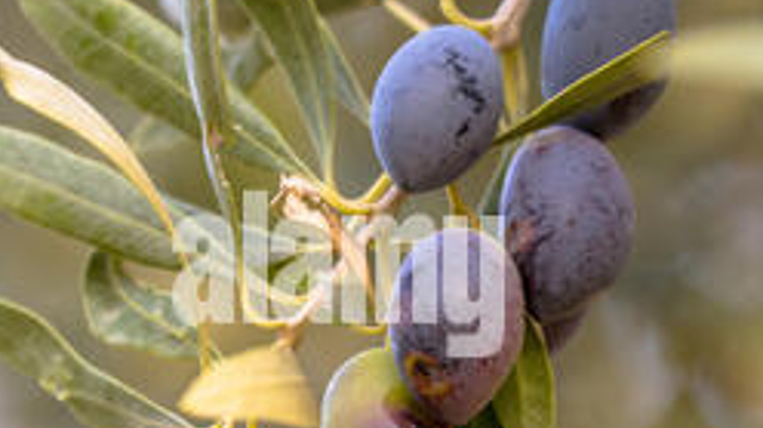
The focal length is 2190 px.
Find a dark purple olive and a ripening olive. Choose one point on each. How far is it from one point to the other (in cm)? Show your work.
Dark purple olive: pixel (456, 321), depth ≈ 22.5 cm
Ripening olive: pixel (567, 220), depth ≈ 23.5 cm
Offset across the image ≈ 1.7 cm
Depth offset = 23.5 − 22.5 = 1.0 cm
Straight-line distance = √(offset across the image² + depth offset²) = √(1.7² + 1.0²) = 2.0 cm
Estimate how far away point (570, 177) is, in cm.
24.0
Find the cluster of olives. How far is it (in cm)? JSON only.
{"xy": [478, 266], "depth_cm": 22.7}
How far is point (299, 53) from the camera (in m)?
0.274
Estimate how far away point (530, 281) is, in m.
0.238
